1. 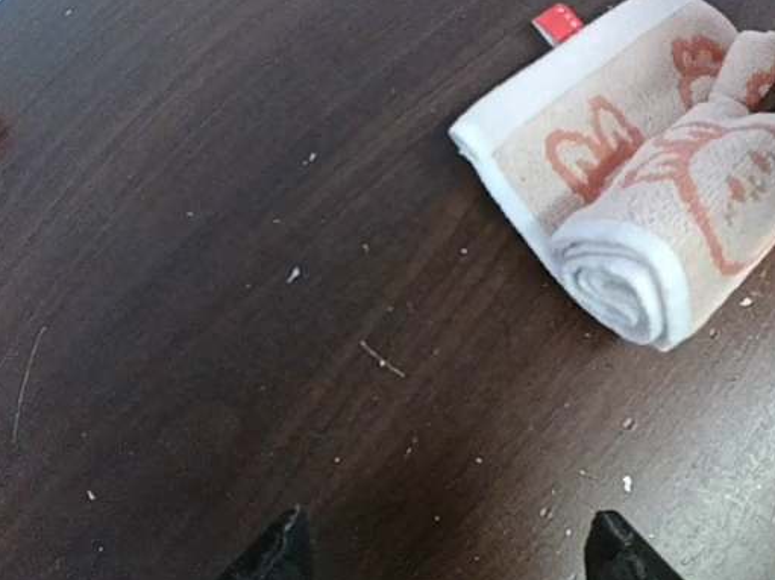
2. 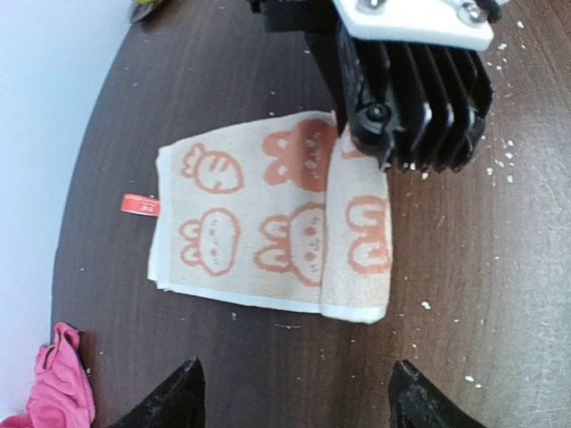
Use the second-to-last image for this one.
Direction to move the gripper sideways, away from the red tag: left.
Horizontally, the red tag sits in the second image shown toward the left.
